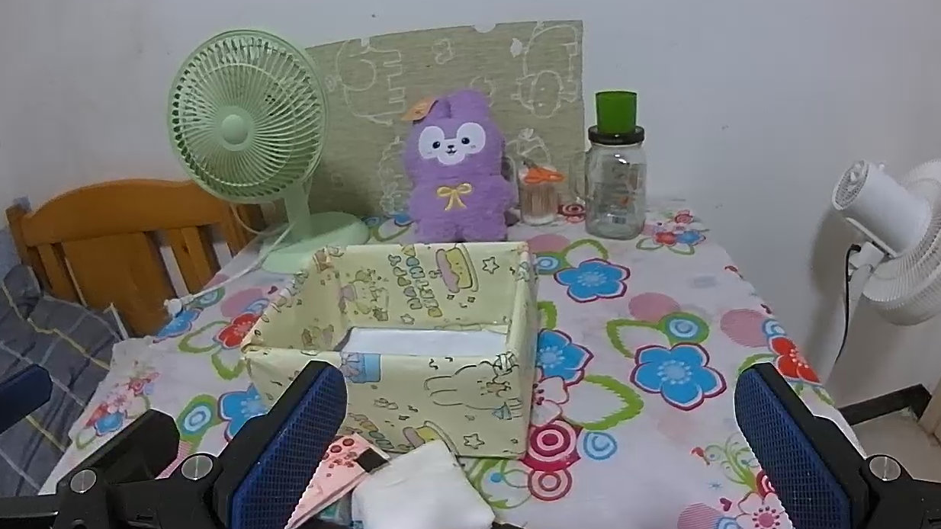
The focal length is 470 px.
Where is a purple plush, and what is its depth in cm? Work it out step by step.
Position in the image: (456, 167)
Edges: (405, 172), (503, 164)
Span in pixels = √((503 - 405)² + (172 - 164)²) = 98 px
True span ≈ 13.3 cm
Distance = focal length × true span / span in pixels = 470 × 13.3 / 98 = 63.8 cm
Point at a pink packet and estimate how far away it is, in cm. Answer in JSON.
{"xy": [334, 472], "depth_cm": 25.0}
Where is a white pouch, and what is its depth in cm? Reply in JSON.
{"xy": [421, 504], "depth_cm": 22.7}
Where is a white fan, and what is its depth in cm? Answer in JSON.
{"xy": [908, 235], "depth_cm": 55.9}
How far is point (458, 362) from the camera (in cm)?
26.1
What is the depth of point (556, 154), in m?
0.706
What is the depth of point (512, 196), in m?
0.628
